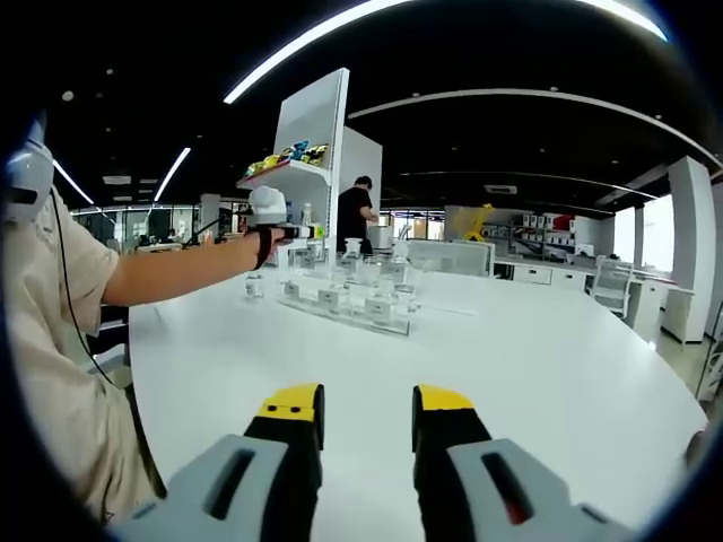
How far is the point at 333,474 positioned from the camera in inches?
4.89

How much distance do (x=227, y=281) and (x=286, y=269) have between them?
13.98 inches

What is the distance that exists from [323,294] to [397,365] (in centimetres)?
23.4

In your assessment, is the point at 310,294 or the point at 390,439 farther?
the point at 310,294

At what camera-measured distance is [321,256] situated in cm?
55.2

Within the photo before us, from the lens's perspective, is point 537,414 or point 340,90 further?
point 340,90

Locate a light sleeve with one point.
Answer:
(88, 262)

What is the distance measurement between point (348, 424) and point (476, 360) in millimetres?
206

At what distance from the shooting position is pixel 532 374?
9.64 inches

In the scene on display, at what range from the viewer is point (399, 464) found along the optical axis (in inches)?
5.39

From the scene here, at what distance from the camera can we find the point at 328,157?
127.7cm

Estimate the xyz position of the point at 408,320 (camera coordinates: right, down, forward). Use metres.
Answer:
(0.063, 0.082, 0.390)

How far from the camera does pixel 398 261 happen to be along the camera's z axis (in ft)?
1.478

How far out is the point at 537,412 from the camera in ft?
0.561

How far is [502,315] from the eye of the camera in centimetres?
49.5

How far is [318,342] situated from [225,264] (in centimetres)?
21.2

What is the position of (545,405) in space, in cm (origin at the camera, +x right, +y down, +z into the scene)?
(19.2, 14.8, 17.7)
